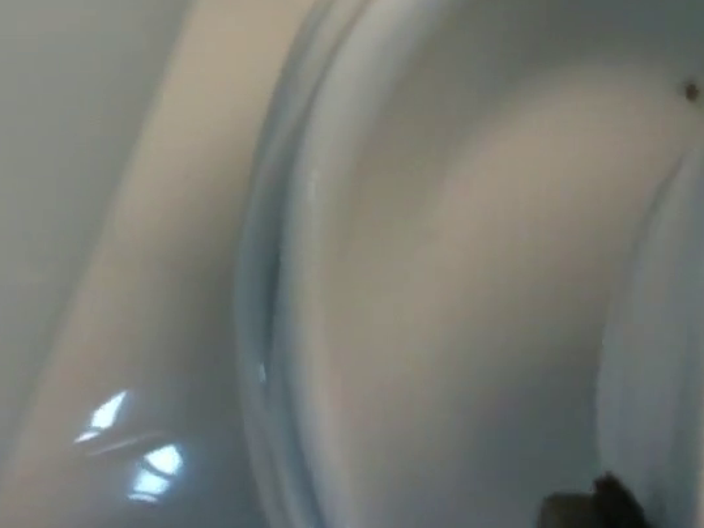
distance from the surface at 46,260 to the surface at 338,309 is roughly 6.5 cm
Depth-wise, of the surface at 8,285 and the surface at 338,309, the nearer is the surface at 338,309.
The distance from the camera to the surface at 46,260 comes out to 20.7 cm.
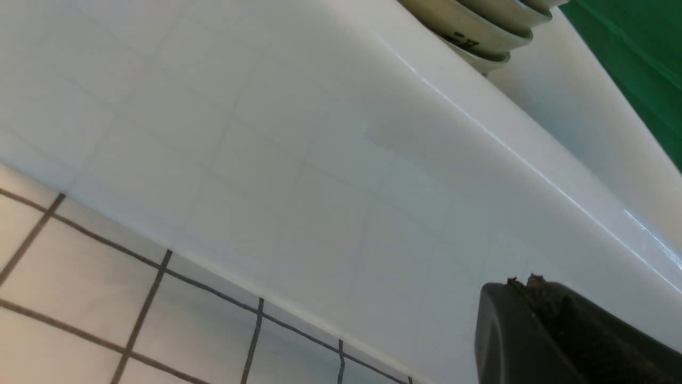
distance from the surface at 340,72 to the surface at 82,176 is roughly 12.0 cm
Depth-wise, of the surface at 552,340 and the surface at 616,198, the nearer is the surface at 552,340.
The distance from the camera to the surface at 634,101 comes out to 70.2 cm.
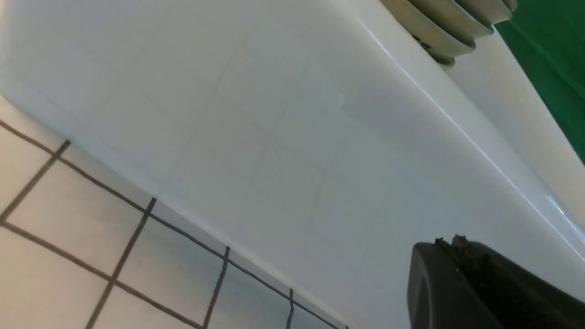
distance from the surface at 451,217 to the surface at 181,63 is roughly 11.0 cm
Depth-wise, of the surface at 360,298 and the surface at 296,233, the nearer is the surface at 296,233.
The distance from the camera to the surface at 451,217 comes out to 15.1 cm.
